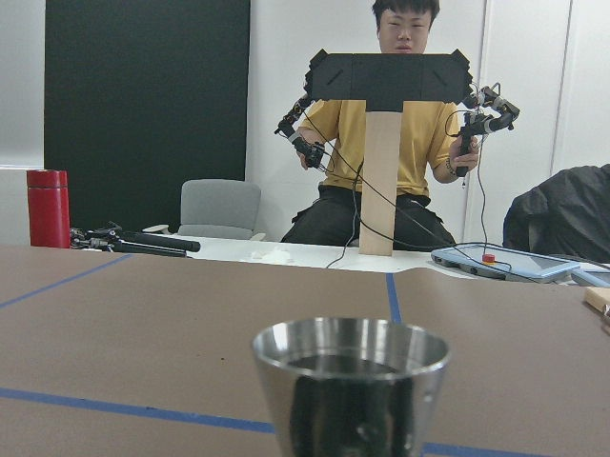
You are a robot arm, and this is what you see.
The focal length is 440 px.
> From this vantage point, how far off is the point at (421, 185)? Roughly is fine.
1.7 m.
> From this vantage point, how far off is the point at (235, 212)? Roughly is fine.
2.3 m.
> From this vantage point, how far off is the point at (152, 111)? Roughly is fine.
2.4 m.
